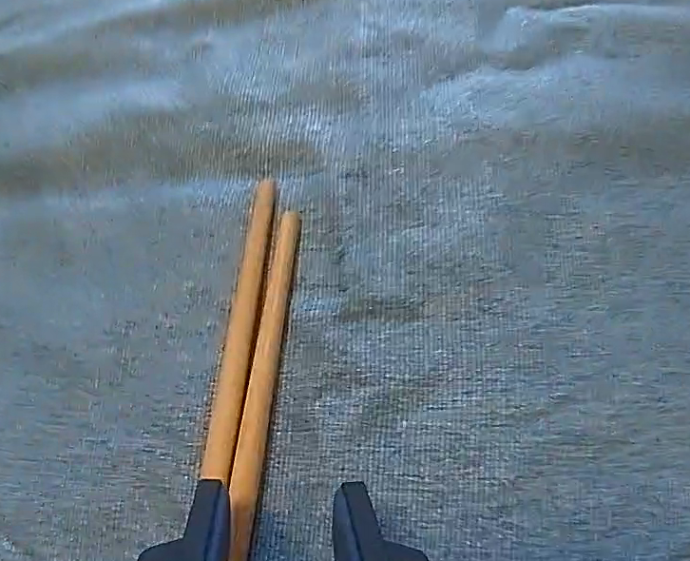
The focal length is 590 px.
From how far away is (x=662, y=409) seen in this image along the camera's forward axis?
0.440ft

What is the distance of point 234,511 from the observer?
0.433ft

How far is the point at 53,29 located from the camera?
0.237 metres

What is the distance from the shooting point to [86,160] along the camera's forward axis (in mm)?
193

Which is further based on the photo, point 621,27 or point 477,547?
point 621,27

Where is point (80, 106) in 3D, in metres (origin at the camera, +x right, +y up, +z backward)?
(-0.102, 0.071, -0.207)

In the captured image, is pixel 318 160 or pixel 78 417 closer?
pixel 78 417

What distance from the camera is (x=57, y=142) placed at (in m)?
0.200

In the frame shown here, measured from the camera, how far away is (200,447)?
14.4 centimetres

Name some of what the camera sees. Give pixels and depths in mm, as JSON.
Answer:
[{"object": "blue-green cloth", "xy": [525, 308], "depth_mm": 150}]

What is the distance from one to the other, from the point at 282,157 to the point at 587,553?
0.143 m

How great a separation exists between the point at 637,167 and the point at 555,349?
0.069 meters

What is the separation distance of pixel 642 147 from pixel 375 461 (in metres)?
0.129

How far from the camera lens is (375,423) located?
0.142 m

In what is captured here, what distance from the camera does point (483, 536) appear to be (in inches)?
4.98

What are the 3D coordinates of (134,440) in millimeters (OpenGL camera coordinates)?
(-57, -43, -146)

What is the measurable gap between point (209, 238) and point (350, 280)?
0.045 metres

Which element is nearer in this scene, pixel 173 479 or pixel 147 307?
pixel 173 479
